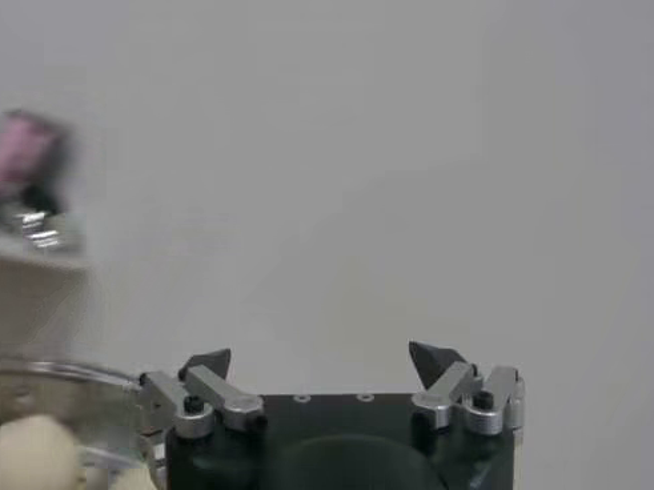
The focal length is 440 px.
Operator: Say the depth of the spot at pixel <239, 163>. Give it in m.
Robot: 0.723 m
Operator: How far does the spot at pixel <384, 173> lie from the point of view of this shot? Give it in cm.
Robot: 62.6 cm
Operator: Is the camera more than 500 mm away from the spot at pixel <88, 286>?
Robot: yes
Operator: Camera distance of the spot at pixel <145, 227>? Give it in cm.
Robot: 76.9 cm
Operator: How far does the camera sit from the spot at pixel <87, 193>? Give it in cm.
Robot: 88.0 cm
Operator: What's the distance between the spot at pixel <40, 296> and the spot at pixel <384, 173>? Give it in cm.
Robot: 72.2 cm
